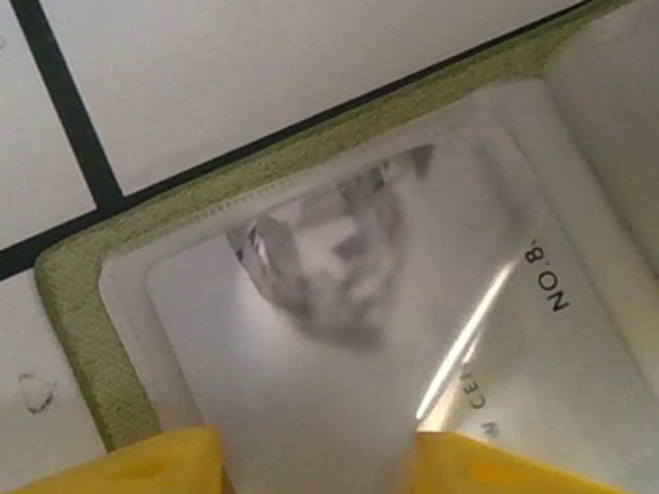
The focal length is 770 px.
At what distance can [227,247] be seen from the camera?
10.4cm

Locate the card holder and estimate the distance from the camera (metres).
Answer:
[103,305], 0.101 metres

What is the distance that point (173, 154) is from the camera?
106 millimetres

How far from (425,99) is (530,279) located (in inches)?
1.18

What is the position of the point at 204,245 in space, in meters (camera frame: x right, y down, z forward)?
(-0.017, 0.000, 0.104)

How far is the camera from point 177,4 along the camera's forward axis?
11.0 centimetres

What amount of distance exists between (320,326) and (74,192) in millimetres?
38

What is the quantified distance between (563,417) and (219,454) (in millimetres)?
44

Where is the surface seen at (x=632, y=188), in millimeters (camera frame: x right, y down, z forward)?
(42, -8, 107)

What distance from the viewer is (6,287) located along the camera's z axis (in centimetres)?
10.1

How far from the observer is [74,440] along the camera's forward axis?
9.9 cm

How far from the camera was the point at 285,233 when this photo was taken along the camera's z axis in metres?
0.104

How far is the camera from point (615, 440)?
0.333 ft

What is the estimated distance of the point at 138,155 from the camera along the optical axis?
0.106 m

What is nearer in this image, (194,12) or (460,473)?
(460,473)

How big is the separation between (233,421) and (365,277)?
2.5cm

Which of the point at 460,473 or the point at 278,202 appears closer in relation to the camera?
the point at 460,473
